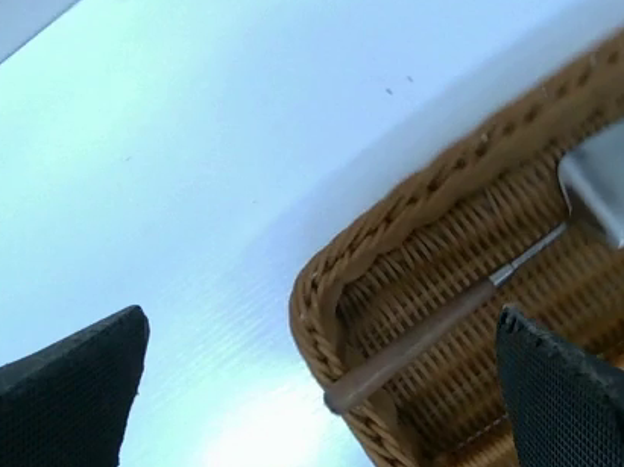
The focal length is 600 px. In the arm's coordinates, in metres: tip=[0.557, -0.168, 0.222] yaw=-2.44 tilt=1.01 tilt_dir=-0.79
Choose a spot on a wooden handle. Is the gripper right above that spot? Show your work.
Wooden handle: at (383, 366)
Where the gripper would land: (373, 320)
Error right in the picture ≈ 0.010 m
Error up in the picture ≈ -0.021 m
Picture right, in the arm's axes = (cos(yaw), sin(yaw)) = (cos(-2.44), sin(-2.44)) = (-0.764, -0.645)
Picture up, in the arm's axes = (-sin(yaw), cos(yaw)) = (0.645, -0.764)
Move = error right * picture right + error up * picture up = 0.010 * (-0.764, -0.645) + (-0.021) * (0.645, -0.764) = (-0.021, 0.010) m
Goal = tip + move = (0.557, -0.168) + (-0.021, 0.010) = (0.536, -0.158) m
Length of the move = sqrt((-0.021)^2 + 0.010^2) = 0.023 m
Lined up (within 0.02 m)? 0.023 >= 0.02, so no
